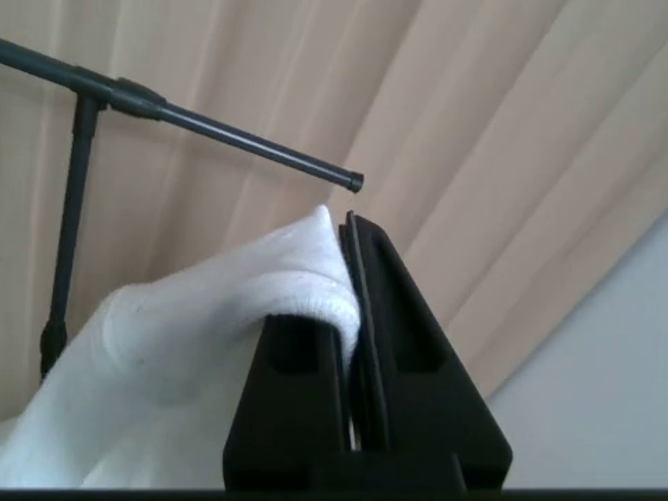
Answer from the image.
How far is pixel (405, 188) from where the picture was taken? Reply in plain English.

Close to 772 millimeters.

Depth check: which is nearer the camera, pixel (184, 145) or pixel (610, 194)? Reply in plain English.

That would be pixel (184, 145).

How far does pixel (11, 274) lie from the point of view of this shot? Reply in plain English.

Looks like 802 millimeters.

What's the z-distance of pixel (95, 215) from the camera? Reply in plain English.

Maybe 723 millimeters.

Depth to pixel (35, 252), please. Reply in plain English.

Maybe 767 millimeters.

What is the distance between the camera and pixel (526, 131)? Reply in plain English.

Its depth is about 726 millimeters.

